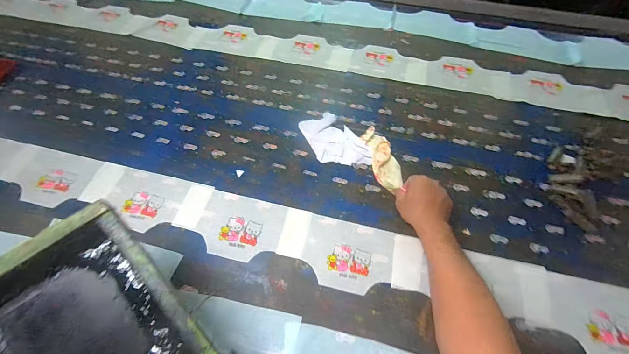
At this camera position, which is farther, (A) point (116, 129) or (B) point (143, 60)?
(B) point (143, 60)

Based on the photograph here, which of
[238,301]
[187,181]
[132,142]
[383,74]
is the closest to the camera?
[238,301]

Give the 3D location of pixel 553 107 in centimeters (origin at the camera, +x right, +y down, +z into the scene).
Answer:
(62.9, -18.4, 73.5)

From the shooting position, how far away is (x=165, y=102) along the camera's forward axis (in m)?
0.779

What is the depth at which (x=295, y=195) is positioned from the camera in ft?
2.062

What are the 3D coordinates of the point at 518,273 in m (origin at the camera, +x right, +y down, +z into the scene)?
(0.394, 0.187, 0.540)

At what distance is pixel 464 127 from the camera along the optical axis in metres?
0.711

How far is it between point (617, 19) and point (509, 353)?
1895mm

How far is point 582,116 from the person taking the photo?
0.740 meters

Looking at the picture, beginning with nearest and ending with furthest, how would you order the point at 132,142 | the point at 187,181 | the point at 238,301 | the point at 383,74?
the point at 238,301 < the point at 187,181 < the point at 132,142 < the point at 383,74

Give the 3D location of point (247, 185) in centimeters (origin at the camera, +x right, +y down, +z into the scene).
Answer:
(-15.6, 1.9, 64.4)

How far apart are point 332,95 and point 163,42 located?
609 millimetres

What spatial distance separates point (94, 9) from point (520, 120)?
4.802 ft

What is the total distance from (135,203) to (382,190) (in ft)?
1.815

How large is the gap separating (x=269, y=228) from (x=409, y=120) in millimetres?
452

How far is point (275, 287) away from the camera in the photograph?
0.535 metres

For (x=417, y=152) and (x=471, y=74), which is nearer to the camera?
(x=417, y=152)

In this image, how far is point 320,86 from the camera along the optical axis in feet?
2.608

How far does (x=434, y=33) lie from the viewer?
89.9 centimetres

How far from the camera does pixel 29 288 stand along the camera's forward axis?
0.350 meters

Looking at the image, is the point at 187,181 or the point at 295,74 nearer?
the point at 187,181

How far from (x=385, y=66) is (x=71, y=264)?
818mm

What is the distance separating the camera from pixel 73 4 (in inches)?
41.64
